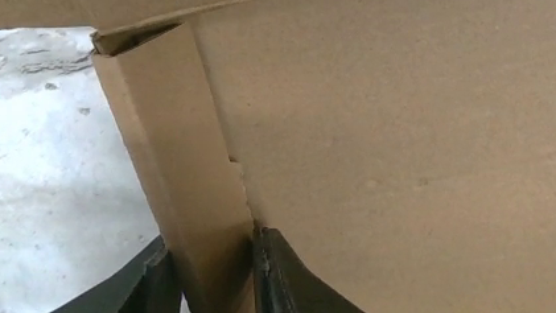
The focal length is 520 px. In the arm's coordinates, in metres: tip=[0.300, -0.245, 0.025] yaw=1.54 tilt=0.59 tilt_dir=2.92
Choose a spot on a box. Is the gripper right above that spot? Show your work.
Box: at (381, 56)
Going straight down, the gripper lands at: (218, 238)
Error right in the picture ≈ 0.040 m
Error up in the picture ≈ 0.052 m
Picture right, in the arm's axes = (cos(yaw), sin(yaw)) = (cos(1.54), sin(1.54)) = (0.031, 1.000)
Picture up, in the arm's axes = (-sin(yaw), cos(yaw)) = (-1.000, 0.031)
Move = error right × picture right + error up × picture up = 0.040 × (0.031, 1.000) + 0.052 × (-1.000, 0.031) = (-0.051, 0.042) m
Target = tip + move = (0.300, -0.245) + (-0.051, 0.042) = (0.249, -0.203) m
Distance to move = √((-0.051)² + 0.042²) = 0.066 m
Lined up (within 0.02 m)? 0.066 ≥ 0.02, so no
